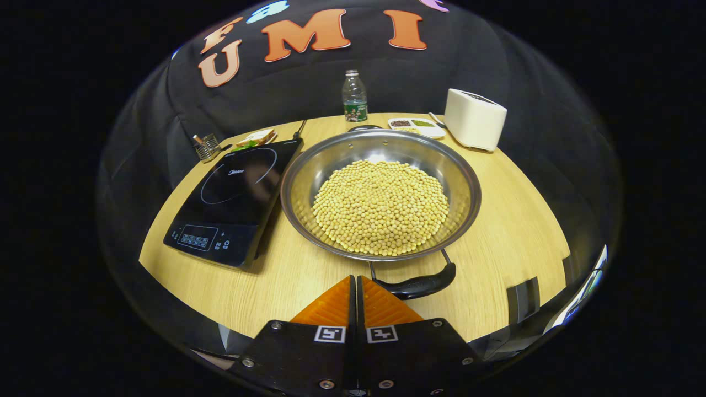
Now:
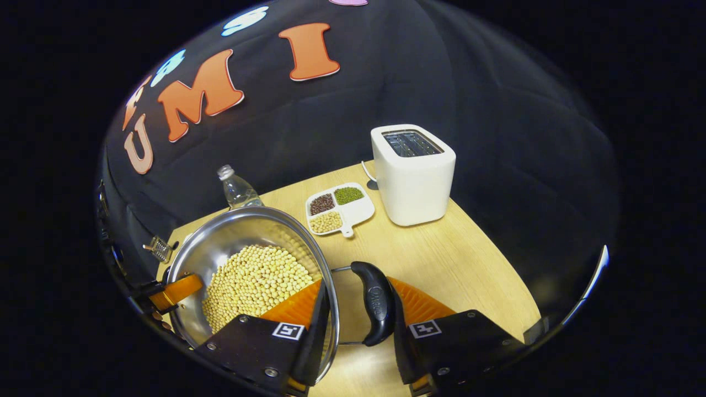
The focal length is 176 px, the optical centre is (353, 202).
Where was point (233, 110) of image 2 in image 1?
[336, 51]
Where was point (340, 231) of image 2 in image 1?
hidden
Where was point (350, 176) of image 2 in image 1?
[420, 116]
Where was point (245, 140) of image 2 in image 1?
[339, 75]
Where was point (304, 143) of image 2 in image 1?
[387, 90]
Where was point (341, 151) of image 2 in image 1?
[414, 105]
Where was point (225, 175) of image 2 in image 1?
[349, 74]
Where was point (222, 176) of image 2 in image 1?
[346, 75]
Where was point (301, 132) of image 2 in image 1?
[388, 81]
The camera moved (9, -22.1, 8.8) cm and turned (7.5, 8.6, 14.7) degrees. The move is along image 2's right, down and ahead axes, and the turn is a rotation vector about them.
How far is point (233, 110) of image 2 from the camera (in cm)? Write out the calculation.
Same point in image 1: (336, 51)
Lens distortion: too large to triangulate
Depth by eye ≈ 38.4 cm
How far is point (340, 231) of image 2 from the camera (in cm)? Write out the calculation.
Same point in image 1: hidden, so can't triangulate
Depth by eye ≈ 35.9 cm
